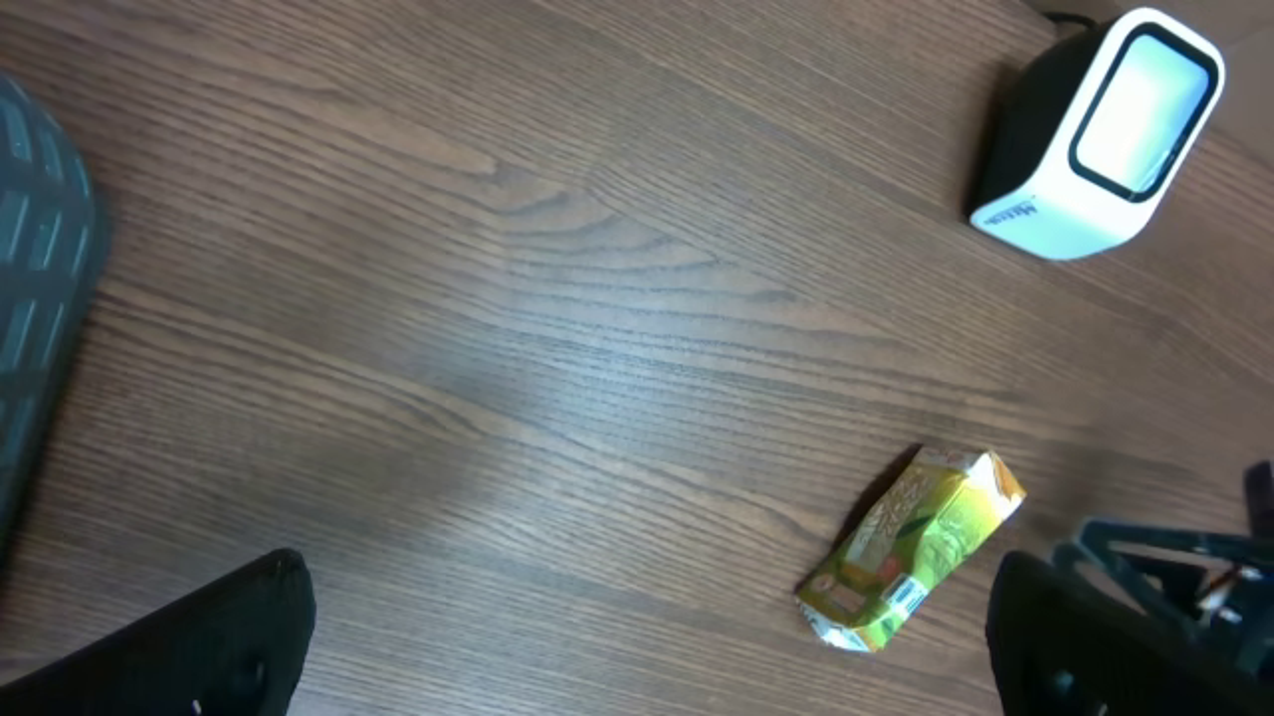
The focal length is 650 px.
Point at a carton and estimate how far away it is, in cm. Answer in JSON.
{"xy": [914, 551], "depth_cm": 34.1}
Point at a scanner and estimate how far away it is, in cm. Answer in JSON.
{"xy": [1095, 136], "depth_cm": 36.5}
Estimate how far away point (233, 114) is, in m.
0.301
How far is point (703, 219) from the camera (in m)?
0.370
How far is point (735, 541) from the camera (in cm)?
37.3
